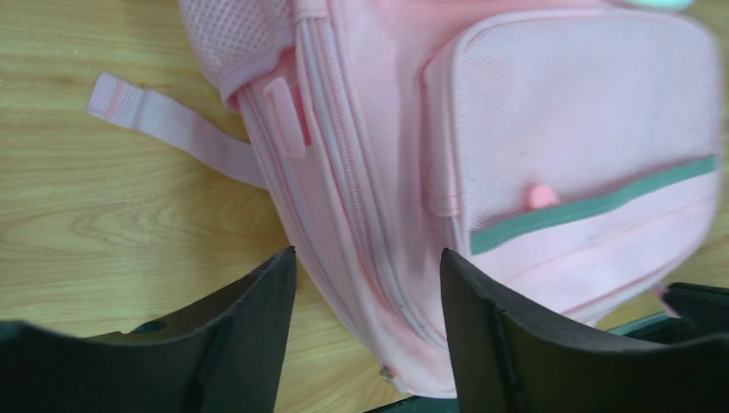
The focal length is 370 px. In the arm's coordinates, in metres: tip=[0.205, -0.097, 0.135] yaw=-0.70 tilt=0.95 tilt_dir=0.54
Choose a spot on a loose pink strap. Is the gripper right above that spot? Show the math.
Loose pink strap: at (163, 129)
Where the gripper would land: (363, 252)
Offset right in the image: about -0.082 m
Offset up in the image: about 0.063 m
Image right, in the arm's axes = (cos(yaw), sin(yaw)) = (cos(-0.70), sin(-0.70)) = (0.765, -0.644)
Image up, in the arm's axes = (-sin(yaw), cos(yaw)) = (0.644, 0.765)
Move = offset right * image right + offset up * image up = -0.082 * (0.765, -0.644) + 0.063 * (0.644, 0.765) = (-0.022, 0.101) m
Target = tip + move = (0.205, -0.097) + (-0.022, 0.101) = (0.183, 0.004) m
Length of the move = sqrt((-0.022)^2 + 0.101^2) = 0.103 m
Lined up (within 0.02 m)? 0.103 >= 0.02, so no
